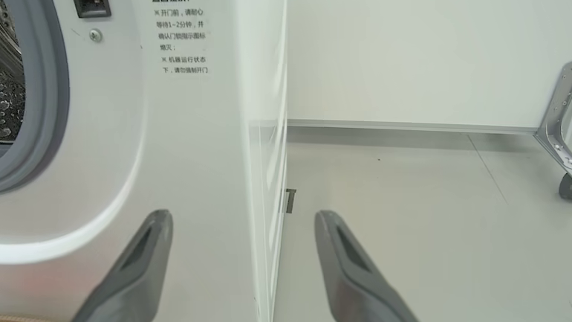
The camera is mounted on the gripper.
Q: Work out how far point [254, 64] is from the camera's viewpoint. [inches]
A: 9.1
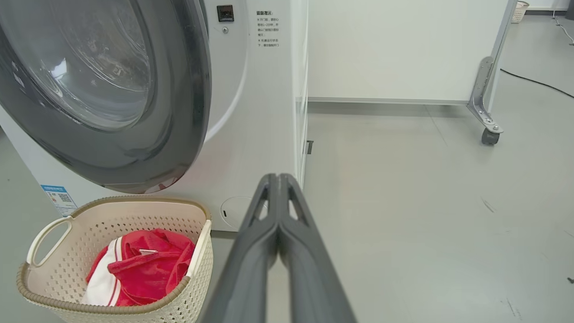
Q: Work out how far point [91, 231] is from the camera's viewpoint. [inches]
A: 21.2
